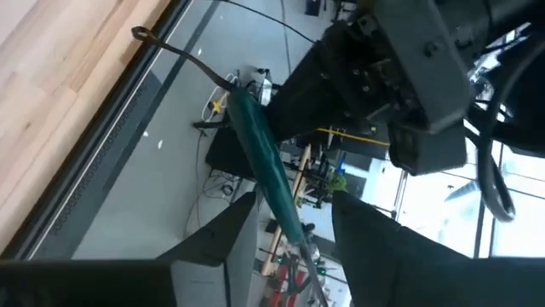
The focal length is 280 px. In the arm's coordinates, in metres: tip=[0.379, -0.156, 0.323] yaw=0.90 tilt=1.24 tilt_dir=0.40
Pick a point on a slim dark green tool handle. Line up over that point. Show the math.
Slim dark green tool handle: at (247, 115)
Going straight down, the gripper lands: left of the picture
Gap right in the picture ~ 0.048 m
Gap up in the picture ~ -0.005 m
Picture right, in the arm's axes = (cos(yaw), sin(yaw)) = (cos(0.90), sin(0.90)) = (0.622, 0.783)
Picture up, in the arm's axes = (-sin(yaw), cos(yaw)) = (-0.783, 0.622)
Move = gap right * picture right + gap up * picture up = 0.048 * (0.622, 0.783) + (-0.005) * (-0.783, 0.622) = (0.034, 0.034) m
New position = tip + move = (0.379, -0.156) + (0.034, 0.034) = (0.413, -0.122) m
Distance to move = sqrt(0.034**2 + 0.034**2) = 0.048 m
Already lined up (within 0.02 m)? 0.048 >= 0.02, so no
